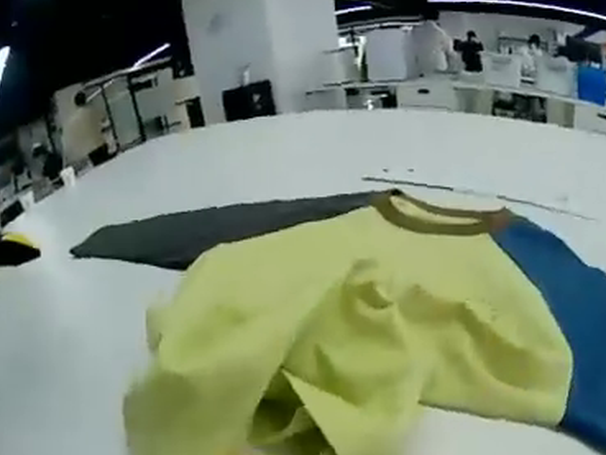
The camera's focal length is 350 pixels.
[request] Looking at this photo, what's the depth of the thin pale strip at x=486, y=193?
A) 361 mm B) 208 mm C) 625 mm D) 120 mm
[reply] A)
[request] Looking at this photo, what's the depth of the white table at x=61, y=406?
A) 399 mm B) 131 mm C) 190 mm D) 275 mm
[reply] C)
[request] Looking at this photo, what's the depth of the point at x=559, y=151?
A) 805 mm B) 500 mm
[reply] B)
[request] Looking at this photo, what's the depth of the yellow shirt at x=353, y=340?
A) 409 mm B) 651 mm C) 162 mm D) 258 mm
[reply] C)
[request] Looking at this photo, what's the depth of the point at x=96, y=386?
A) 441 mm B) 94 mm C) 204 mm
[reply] C)
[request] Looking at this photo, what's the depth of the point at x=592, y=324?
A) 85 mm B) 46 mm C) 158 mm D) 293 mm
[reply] C)
